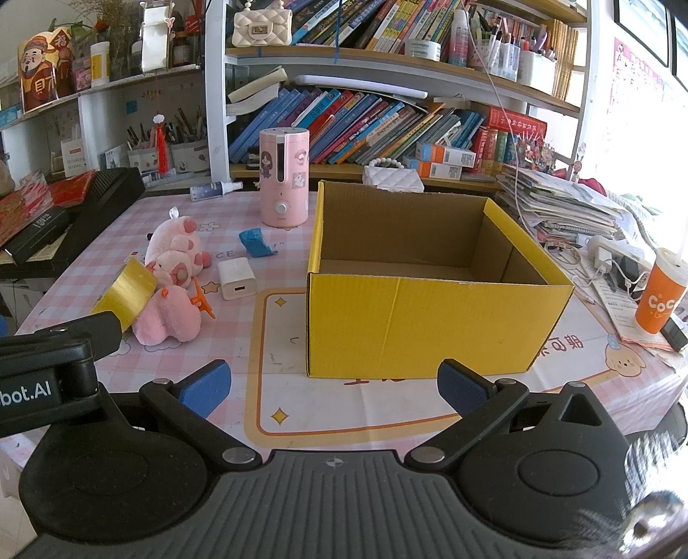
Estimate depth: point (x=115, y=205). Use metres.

0.573

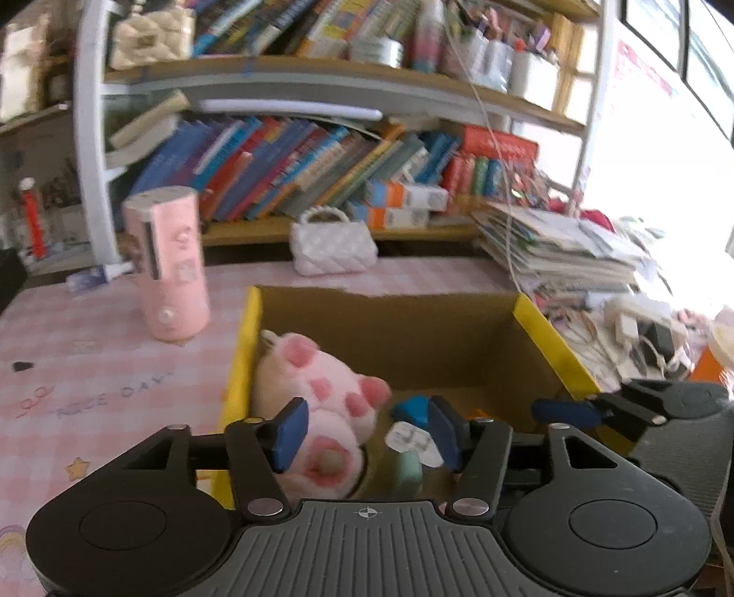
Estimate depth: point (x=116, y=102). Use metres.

0.457

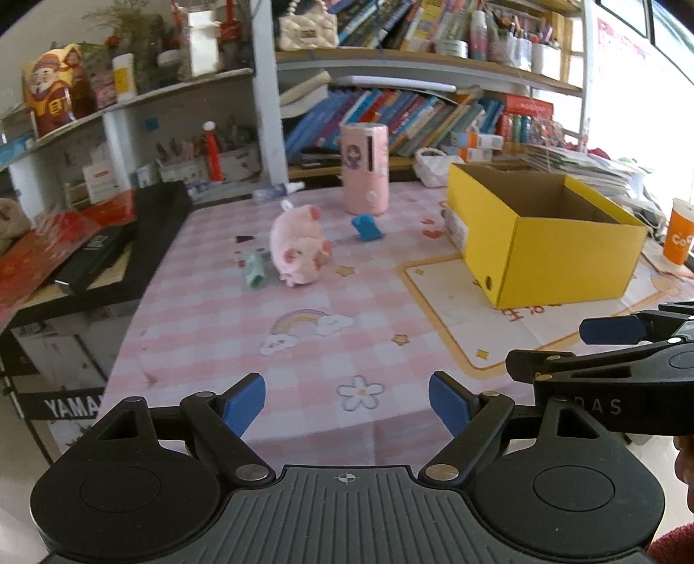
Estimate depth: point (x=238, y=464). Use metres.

0.062

